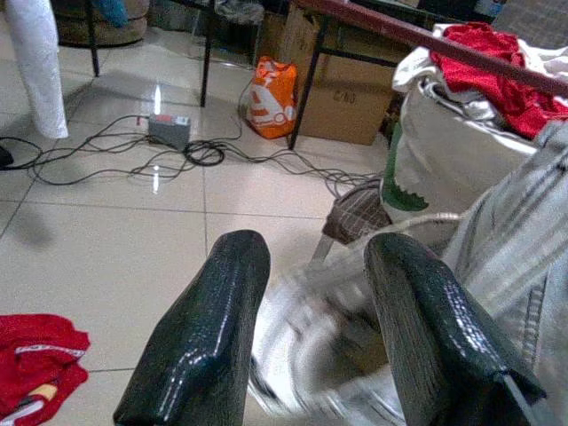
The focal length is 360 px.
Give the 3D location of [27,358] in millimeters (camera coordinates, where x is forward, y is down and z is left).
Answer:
(688, 278, 492)

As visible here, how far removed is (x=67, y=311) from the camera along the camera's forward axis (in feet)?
2.738

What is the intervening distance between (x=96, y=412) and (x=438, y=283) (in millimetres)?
845

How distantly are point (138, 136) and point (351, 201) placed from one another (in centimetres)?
100.7

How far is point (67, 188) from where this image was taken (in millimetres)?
1112

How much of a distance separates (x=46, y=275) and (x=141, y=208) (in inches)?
13.12

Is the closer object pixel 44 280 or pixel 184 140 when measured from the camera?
pixel 44 280

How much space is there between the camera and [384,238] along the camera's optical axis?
0.095 m

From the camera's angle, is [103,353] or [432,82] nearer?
[432,82]

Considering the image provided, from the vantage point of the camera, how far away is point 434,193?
24.88 inches

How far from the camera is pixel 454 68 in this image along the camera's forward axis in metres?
0.529

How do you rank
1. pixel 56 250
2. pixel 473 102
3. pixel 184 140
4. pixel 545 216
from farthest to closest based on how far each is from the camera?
pixel 184 140 > pixel 56 250 > pixel 473 102 > pixel 545 216

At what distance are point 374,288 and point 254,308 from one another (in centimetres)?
3.5

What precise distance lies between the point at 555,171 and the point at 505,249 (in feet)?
0.173

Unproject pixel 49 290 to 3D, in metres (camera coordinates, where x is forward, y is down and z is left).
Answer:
(0.856, 0.186, 0.563)

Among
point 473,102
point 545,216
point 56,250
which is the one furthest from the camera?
point 56,250

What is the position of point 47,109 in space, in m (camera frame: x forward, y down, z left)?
(0.621, -0.178, 0.411)

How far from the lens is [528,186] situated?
0.701ft

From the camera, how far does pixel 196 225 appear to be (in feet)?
3.749

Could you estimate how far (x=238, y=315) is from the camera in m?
0.066

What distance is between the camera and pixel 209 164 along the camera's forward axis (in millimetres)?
1402

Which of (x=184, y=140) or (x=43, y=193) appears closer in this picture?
(x=43, y=193)

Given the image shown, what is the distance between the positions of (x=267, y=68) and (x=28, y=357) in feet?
4.297
